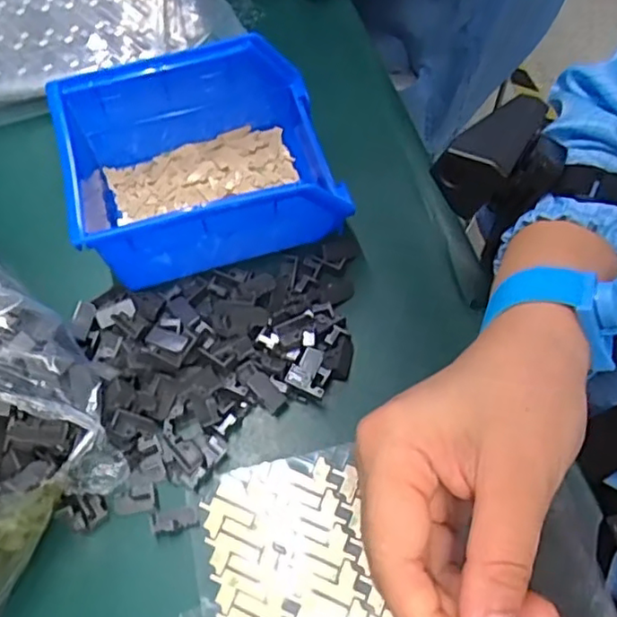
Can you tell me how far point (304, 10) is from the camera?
46.6 centimetres

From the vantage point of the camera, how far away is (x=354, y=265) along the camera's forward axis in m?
0.366

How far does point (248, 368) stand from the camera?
32.6 centimetres

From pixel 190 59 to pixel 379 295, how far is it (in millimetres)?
166

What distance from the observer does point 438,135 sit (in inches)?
32.28

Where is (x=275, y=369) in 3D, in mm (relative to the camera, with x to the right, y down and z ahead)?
(-17, 31, 327)

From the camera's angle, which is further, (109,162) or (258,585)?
(109,162)

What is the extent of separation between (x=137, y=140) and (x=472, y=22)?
43.7 centimetres

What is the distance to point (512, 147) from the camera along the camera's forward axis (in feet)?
0.942

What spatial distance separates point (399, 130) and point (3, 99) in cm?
25.6

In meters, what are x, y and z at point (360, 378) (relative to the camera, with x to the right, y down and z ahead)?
(0.028, 0.037, 0.335)

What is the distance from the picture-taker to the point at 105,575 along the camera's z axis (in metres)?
0.295

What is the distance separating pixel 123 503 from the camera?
30.8cm

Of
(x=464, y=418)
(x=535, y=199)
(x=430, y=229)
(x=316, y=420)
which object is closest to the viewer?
(x=464, y=418)

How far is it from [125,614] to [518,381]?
208 mm

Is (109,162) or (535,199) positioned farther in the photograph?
(109,162)

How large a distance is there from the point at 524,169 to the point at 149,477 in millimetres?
228

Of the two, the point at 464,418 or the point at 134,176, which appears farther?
the point at 134,176

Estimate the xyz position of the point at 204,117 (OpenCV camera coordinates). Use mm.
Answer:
(-63, -117, 386)

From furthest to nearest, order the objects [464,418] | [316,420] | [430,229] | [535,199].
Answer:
[430,229] → [316,420] → [535,199] → [464,418]

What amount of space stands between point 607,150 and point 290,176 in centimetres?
17.6

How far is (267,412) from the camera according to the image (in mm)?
329

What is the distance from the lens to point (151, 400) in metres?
0.315
